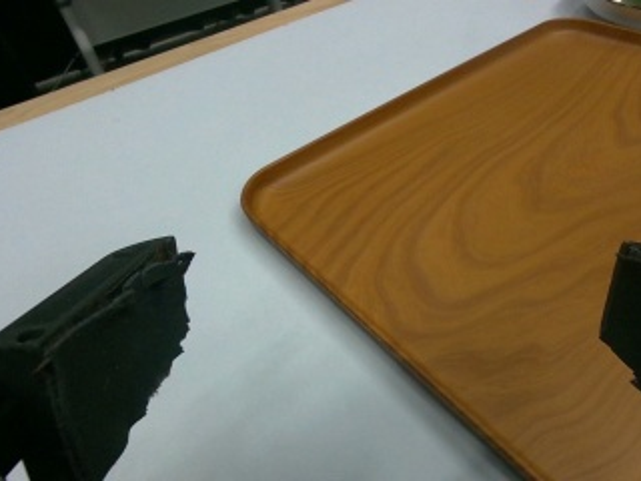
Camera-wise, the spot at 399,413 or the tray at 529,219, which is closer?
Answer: the spot at 399,413
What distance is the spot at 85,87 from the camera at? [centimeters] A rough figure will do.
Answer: approx. 44 cm
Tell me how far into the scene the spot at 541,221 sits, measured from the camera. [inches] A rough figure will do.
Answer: approx. 9 in
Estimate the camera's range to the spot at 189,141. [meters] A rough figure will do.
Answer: approx. 0.34 m
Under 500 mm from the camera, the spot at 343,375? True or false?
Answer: true
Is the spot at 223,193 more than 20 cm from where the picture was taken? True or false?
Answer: true
